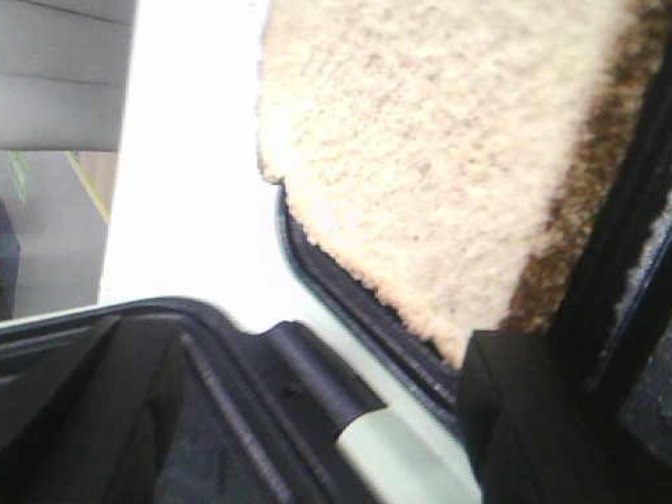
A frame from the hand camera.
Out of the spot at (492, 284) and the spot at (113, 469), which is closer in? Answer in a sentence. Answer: The spot at (113, 469) is the nearer one.
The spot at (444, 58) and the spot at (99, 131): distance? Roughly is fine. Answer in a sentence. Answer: My estimate is 110cm.
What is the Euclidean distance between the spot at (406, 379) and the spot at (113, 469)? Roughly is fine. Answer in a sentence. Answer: My estimate is 12cm.
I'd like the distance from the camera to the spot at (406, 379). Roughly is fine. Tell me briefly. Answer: Roughly 19cm.
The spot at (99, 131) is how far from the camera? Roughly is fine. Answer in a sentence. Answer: It's 115cm away.
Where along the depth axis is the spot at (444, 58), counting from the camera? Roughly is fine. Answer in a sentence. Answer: The camera is 16cm from the spot at (444, 58).
